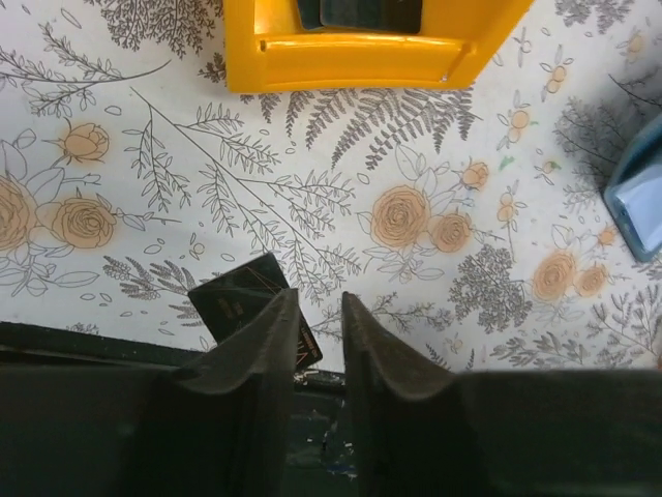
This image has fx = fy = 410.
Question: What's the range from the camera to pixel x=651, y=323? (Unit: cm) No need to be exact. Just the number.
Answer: 37

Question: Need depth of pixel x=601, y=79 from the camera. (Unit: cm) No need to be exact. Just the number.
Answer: 26

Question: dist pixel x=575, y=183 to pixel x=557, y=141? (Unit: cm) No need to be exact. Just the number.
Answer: 4

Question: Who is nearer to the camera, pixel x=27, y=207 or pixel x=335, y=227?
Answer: pixel x=27, y=207

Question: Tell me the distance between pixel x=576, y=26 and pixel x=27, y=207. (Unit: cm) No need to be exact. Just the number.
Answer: 32

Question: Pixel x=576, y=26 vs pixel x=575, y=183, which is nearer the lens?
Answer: pixel x=576, y=26

